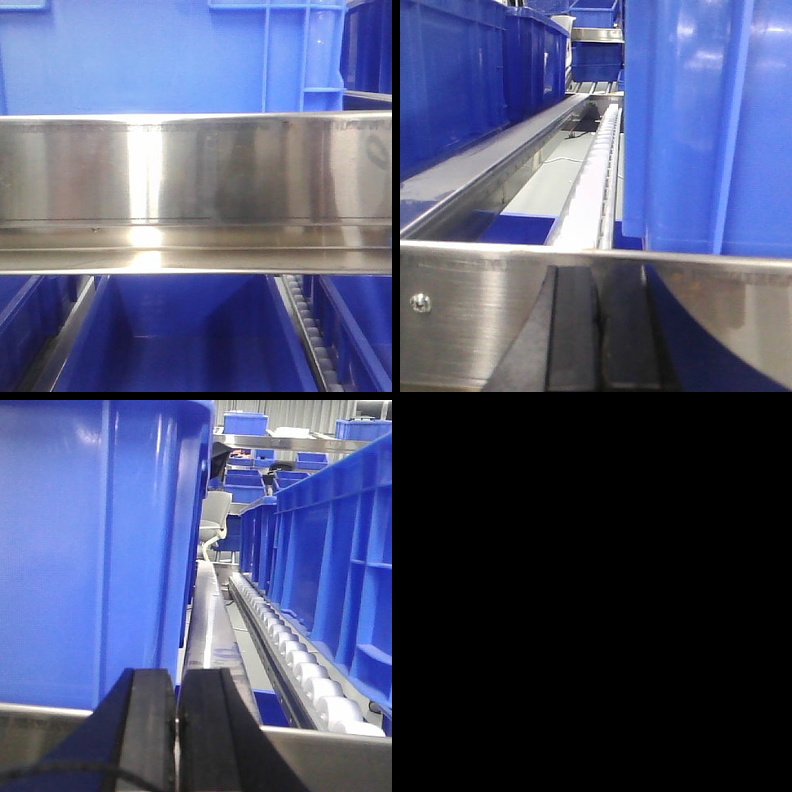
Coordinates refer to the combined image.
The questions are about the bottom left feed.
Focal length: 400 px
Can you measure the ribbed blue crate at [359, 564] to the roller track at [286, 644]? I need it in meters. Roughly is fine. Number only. 0.19
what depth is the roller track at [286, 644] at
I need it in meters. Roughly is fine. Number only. 0.46
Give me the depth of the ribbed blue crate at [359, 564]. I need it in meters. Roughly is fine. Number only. 0.28
